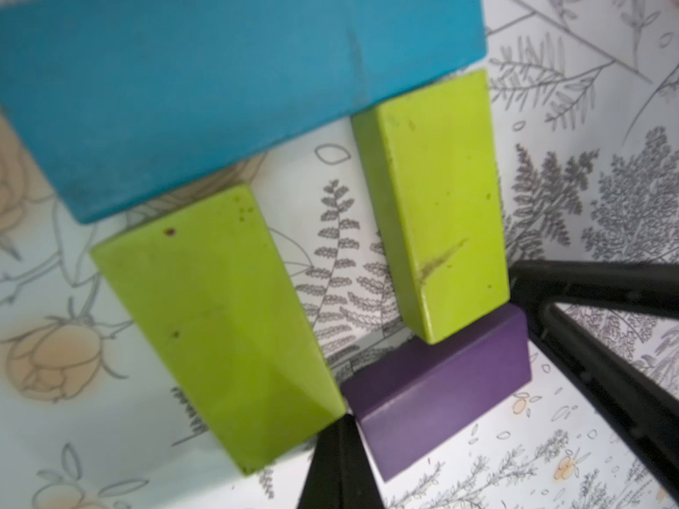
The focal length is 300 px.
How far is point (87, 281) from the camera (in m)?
0.06
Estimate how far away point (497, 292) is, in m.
0.09
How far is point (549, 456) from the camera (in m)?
0.15
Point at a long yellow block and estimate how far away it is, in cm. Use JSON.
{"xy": [424, 136], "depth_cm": 6.6}
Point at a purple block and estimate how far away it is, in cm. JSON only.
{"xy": [416, 397], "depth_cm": 8.5}
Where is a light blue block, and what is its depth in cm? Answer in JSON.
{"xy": [141, 93], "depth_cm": 4.8}
